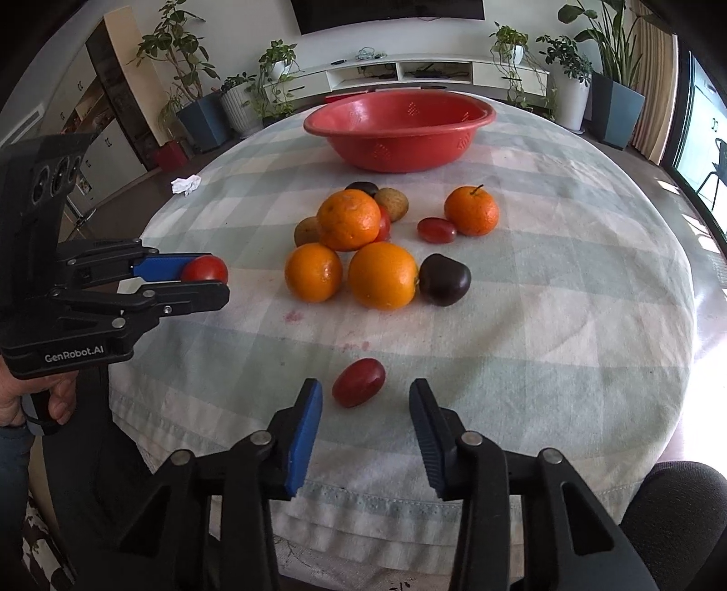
### What depth would a depth sensor at the camera report for the spot at x=292, y=340 in m?
About 0.163 m.

### What depth would a depth sensor at the camera report for the spot at x=194, y=369 in m?
About 0.160 m.

### What depth would a depth sensor at the camera report for the spot at x=505, y=337 in m?
About 0.139 m.

### What depth would a depth sensor at the camera report for the spot at x=285, y=323 in m?
About 0.170 m.

### What depth would a depth sensor at the camera report for the spot at x=533, y=471 in m?
About 0.061 m.

### What depth would a depth sensor at the camera report for the spot at x=525, y=219 in m?
About 0.185 m.

### Please determine how far apart the spot at x=194, y=369 and the spot at x=292, y=340 are. Report lengths in m.
Around 0.075 m, point to point.

